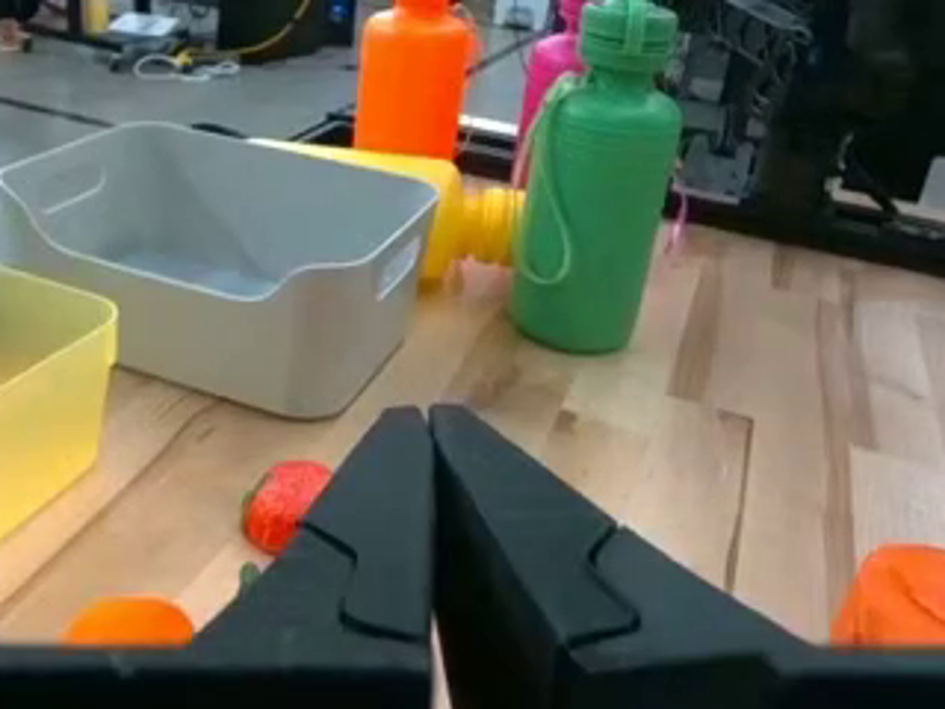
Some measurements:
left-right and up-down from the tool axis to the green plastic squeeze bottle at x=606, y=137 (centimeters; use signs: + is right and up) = [+11.7, -4.0]
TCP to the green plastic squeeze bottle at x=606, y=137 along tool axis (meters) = 0.365
